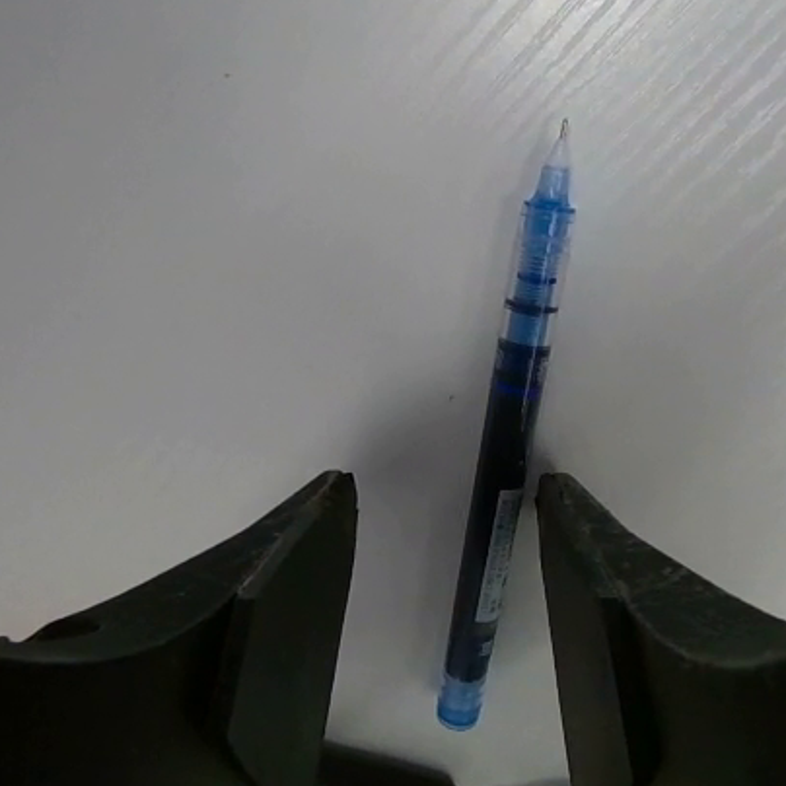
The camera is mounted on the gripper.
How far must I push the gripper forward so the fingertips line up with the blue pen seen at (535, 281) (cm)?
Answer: Around 1.8 cm to go.
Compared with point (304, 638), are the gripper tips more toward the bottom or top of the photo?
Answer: The gripper tips are closer to the top edge than point (304, 638).
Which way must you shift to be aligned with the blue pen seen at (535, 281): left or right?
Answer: Right, judging by the image.
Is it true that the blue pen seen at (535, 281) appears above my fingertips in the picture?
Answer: Yes.
